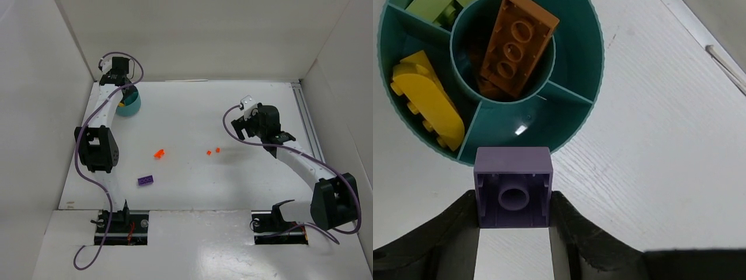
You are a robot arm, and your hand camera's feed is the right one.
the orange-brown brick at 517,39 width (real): 32 mm
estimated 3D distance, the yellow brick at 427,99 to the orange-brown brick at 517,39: 69 mm
